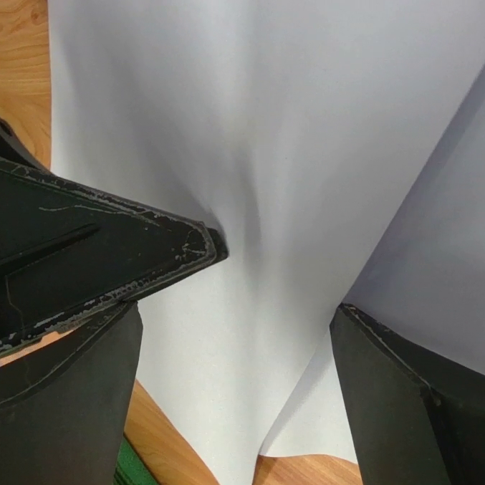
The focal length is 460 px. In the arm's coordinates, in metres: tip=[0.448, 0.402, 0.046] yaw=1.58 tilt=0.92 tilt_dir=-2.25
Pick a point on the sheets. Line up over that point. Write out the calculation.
Sheets: pixel (284, 162)
Where the gripper would land: (290, 286)
Gap right in the image ≈ -0.002 m
Gap up in the image ≈ 0.045 m
Image right, in the arm's axes = (cos(yaw), sin(yaw)) = (cos(1.58), sin(1.58)) = (-0.009, 1.000)
Image up, in the arm's axes = (-sin(yaw), cos(yaw)) = (-1.000, -0.009)
Move = gap right · image right + gap up · image up = -0.002 · (-0.009, 1.000) + 0.045 · (-1.000, -0.009) = (-0.045, -0.002) m
Target = tip + move = (0.448, 0.402) + (-0.045, -0.002) = (0.403, 0.400) m
Length of the move = √((-0.045)² + (-0.002)²) = 0.045 m
Already lined up (within 0.02 m)? 0.045 ≥ 0.02, so no
